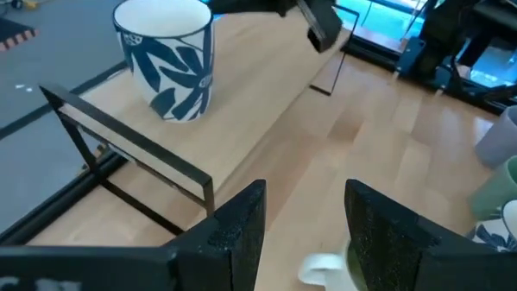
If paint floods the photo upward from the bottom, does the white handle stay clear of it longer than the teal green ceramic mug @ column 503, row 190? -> no
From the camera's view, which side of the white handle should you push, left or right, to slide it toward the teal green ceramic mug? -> left
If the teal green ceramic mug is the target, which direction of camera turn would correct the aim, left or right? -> right
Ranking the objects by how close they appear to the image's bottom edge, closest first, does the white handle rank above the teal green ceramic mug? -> yes
